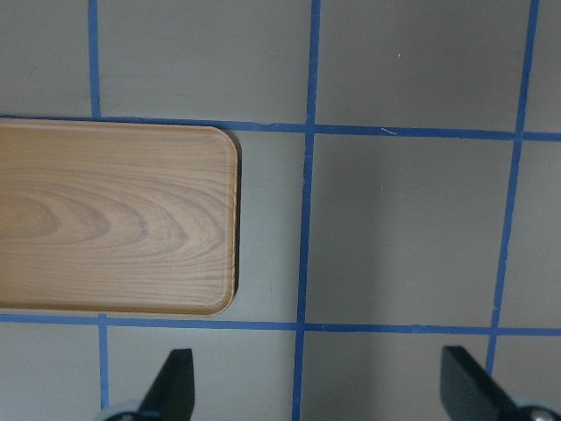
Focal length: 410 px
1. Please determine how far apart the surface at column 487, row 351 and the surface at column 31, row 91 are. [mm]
about 624 mm
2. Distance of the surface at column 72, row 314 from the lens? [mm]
about 494 mm
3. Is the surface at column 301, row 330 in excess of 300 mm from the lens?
yes
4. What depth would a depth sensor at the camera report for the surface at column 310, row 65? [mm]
about 455 mm
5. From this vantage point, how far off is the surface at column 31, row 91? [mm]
about 454 mm
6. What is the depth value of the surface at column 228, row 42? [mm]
about 450 mm
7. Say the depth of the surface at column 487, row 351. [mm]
about 510 mm
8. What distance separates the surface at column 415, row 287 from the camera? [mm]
about 496 mm
